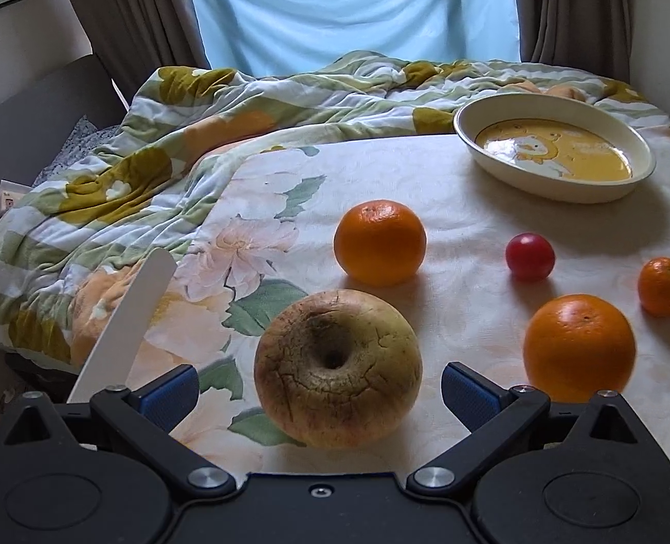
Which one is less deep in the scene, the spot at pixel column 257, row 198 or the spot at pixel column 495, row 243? the spot at pixel column 495, row 243
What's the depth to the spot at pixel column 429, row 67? approximately 108.3 centimetres
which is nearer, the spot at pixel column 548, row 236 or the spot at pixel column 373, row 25 the spot at pixel column 548, row 236
